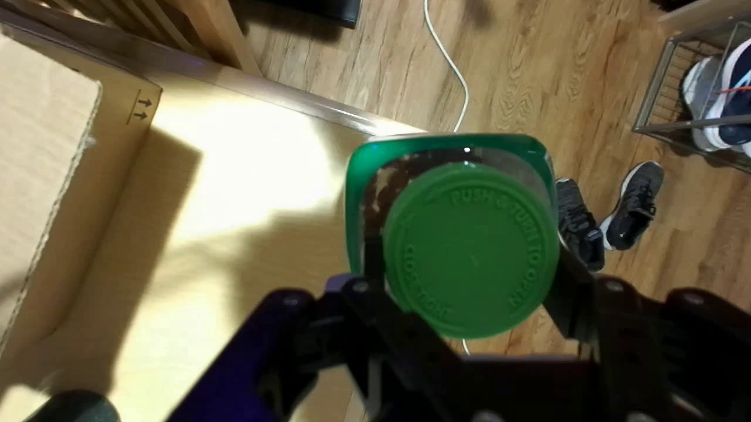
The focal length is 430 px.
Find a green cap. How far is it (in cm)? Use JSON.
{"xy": [470, 232], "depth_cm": 13.9}
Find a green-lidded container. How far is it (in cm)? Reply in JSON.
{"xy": [452, 192], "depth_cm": 13.7}
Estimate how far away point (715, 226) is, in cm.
150.9
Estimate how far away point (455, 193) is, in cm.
13.7
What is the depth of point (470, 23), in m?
1.304
